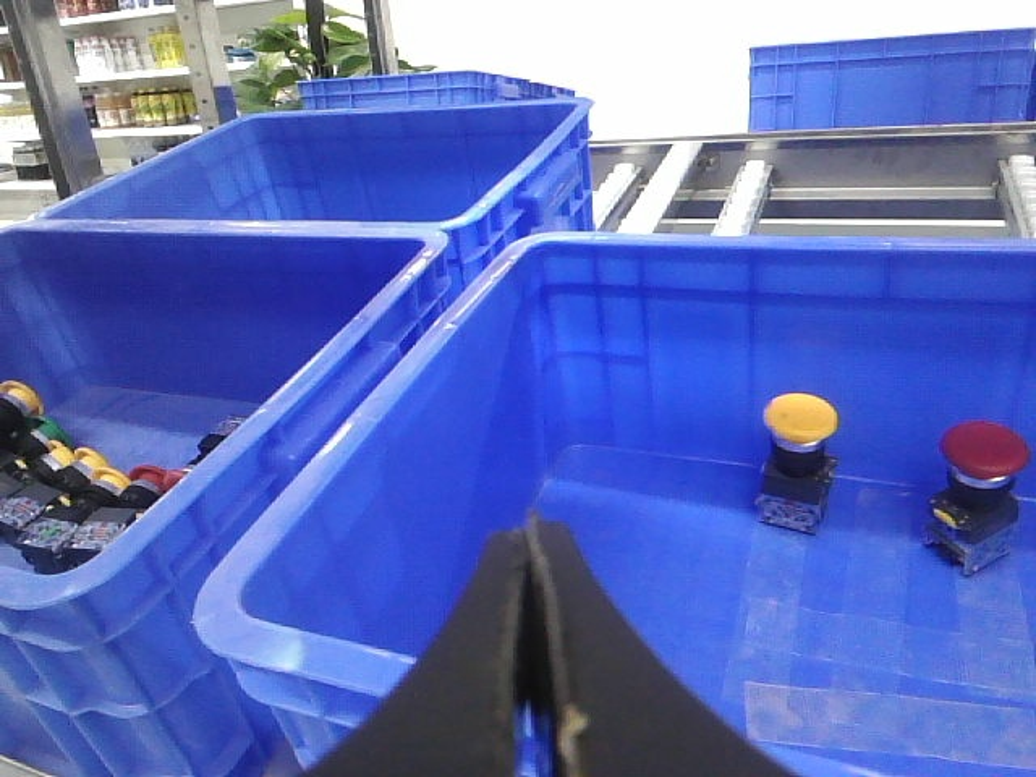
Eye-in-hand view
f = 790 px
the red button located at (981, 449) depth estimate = 37.9 cm
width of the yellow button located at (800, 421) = 3.7 cm
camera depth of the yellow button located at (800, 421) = 41.4 cm
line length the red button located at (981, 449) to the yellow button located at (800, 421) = 8.2 cm
